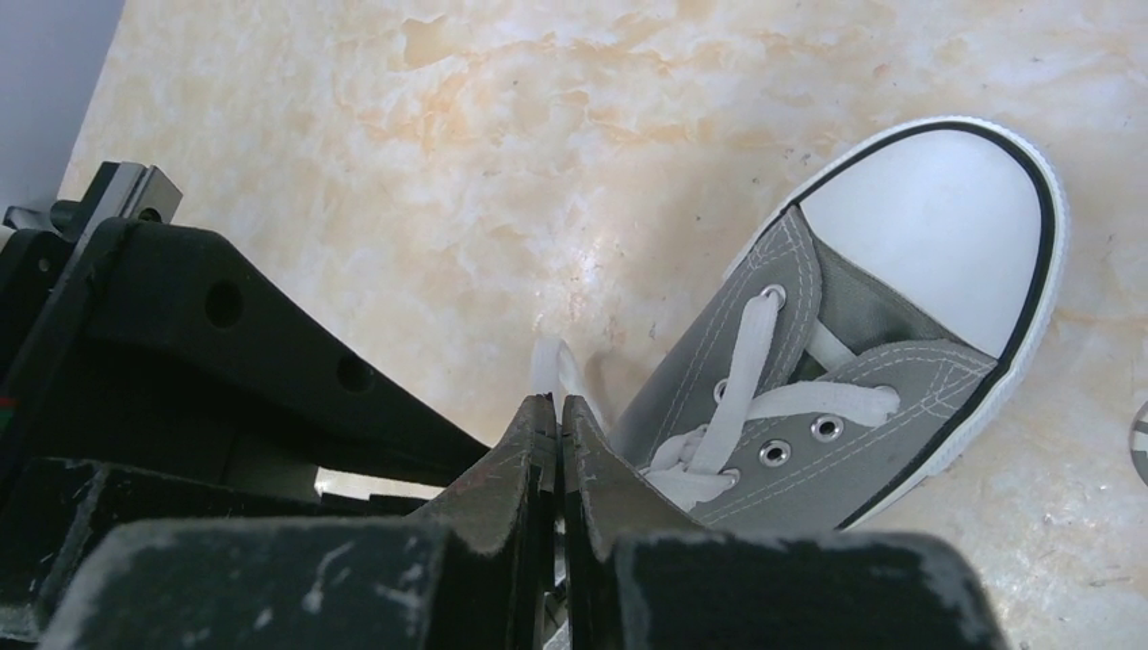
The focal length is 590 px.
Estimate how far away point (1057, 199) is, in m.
0.155
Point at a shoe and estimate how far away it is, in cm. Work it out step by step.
Position in the image: (842, 369)
Edge pixels: (748, 245), (986, 423)
Size in the image = √((986 - 748)² + (423 - 245)²) = 297 px
Physical size ≈ 8.8 cm
Depth = focal length · physical size / size in the image = 590 · 8.8 / 297 = 17.5 cm
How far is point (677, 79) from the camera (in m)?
0.245
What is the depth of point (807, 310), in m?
0.169
